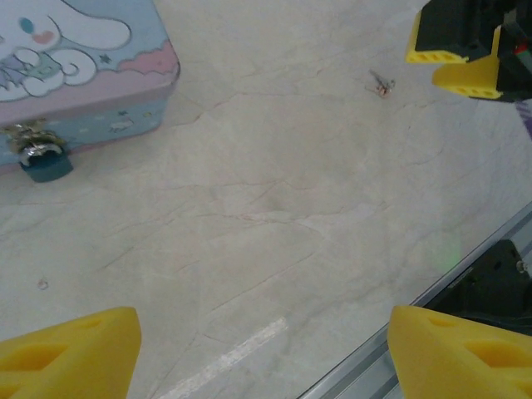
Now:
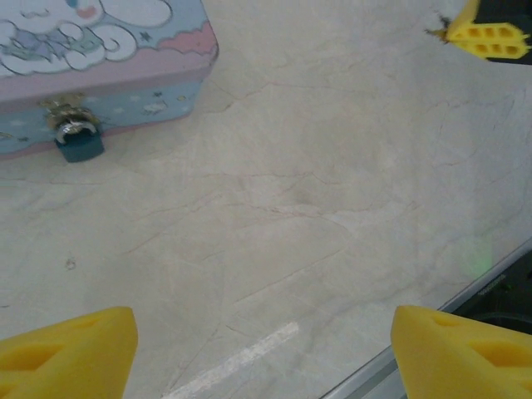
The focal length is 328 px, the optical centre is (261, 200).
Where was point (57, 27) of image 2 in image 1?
[13, 53]
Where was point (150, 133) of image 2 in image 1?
[119, 148]
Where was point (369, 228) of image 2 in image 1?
[341, 230]
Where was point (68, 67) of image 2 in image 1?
[26, 94]
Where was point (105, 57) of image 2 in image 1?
[64, 82]
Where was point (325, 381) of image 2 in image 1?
[302, 380]
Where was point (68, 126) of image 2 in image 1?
[32, 150]
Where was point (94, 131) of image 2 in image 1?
[60, 152]
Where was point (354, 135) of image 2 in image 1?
[324, 140]
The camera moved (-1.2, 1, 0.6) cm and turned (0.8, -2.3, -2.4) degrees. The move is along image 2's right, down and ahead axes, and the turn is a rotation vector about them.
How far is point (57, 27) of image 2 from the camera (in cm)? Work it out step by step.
In image 1: (13, 53)
Lens distortion: small
Without the rotation = (13, 53) rotated by (-0.8, 2.3, 2.4) degrees = (41, 53)
Shift in y = 53 - 27 = 26 px
Pixels from centre = 53 - 200 = -147 px
Depth = (focal length * move down - pixels from centre * move ahead) / shift = (328 * 1 - (-147) * 0.6) / 26 = (328 - (-88.2)) / 26 = 416.2 / 26 = 16.0 cm
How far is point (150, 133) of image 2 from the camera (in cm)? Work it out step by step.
In image 1: (119, 148)
Lens distortion: small
Without the rotation = (119, 148) rotated by (-0.8, 2.3, 2.4) degrees = (137, 148)
Shift in y = 148 - 133 = 15 px
Pixels from centre = 148 - 200 = -52 px
Depth = (focal length * move down - pixels from centre * move ahead) / shift = (328 * 1 - (-52) * 0.6) / 15 = (328 - (-31.2)) / 15 = 359.2 / 15 = 23.9 cm
